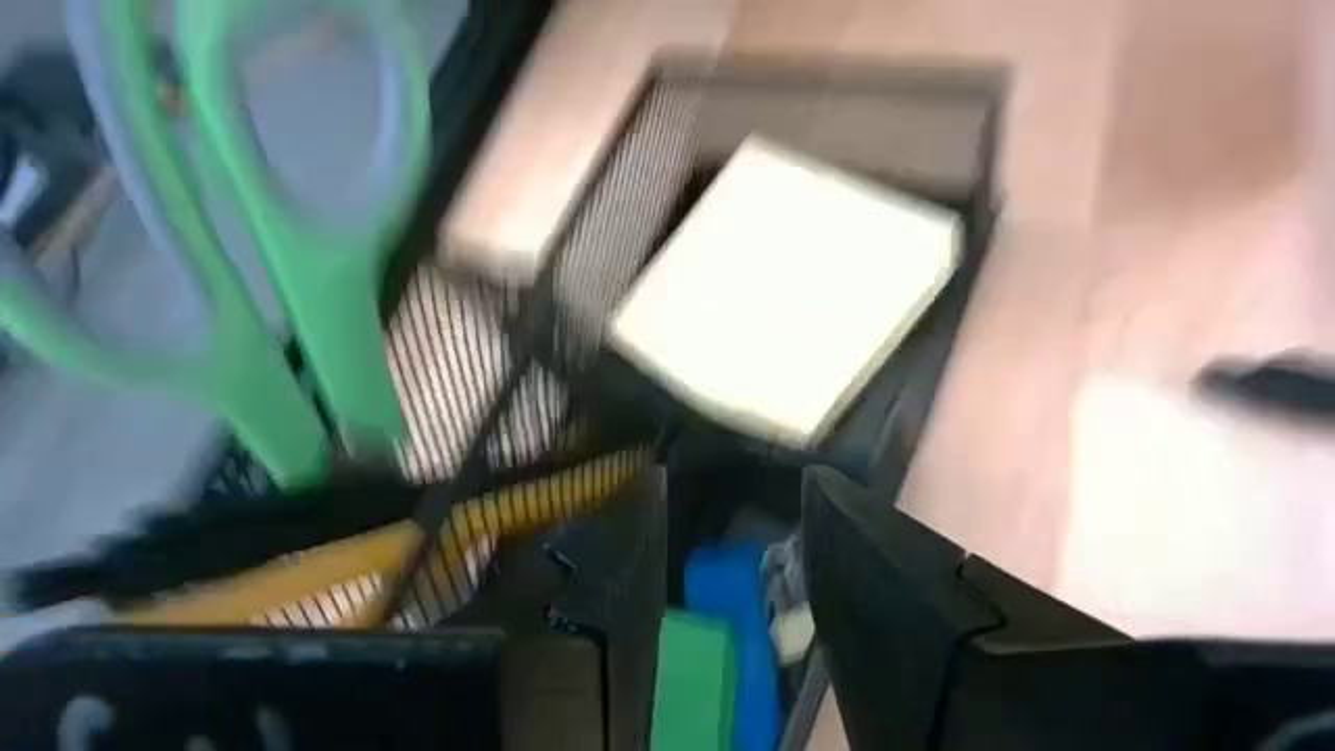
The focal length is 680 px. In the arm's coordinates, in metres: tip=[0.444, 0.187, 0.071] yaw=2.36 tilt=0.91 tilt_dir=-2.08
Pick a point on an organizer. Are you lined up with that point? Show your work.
Organizer: at (837, 126)
Spot straight below the gripper: (814, 601)
Error right in the picture ≈ 0.026 m
Error up in the picture ≈ 0.144 m
Picture right, in the arm's axes = (cos(yaw), sin(yaw)) = (cos(2.36), sin(2.36)) = (-0.710, 0.704)
Picture up, in the arm's axes = (-sin(yaw), cos(yaw)) = (-0.704, -0.710)
Move = error right × picture right + error up × picture up = 0.026 × (-0.710, 0.704) + 0.144 × (-0.704, -0.710) = (-0.120, -0.084) m
Target = tip + move = (0.444, 0.187) + (-0.120, -0.084) = (0.324, 0.103) m
Distance to move = √((-0.120)² + (-0.084)²) = 0.146 m
Lined up (within 0.02 m)? 0.146 ≥ 0.02, so no
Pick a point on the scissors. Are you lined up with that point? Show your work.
Scissors: at (341, 299)
Spot straight below the gripper: (814, 601)
Error right in the picture ≈ -0.067 m
Error up in the picture ≈ 0.038 m
Picture right, in the arm's axes = (cos(yaw), sin(yaw)) = (cos(2.36), sin(2.36)) = (-0.710, 0.704)
Picture up, in the arm's axes = (-sin(yaw), cos(yaw)) = (-0.704, -0.710)
Move = error right × picture right + error up × picture up = -0.067 × (-0.710, 0.704) + 0.038 × (-0.704, -0.710) = (0.021, -0.074) m
Target = tip + move = (0.444, 0.187) + (0.021, -0.074) = (0.465, 0.113) m
Distance to move = √(0.021² + (-0.074)²) = 0.077 m
Lined up (within 0.02 m)? 0.077 ≥ 0.02, so no
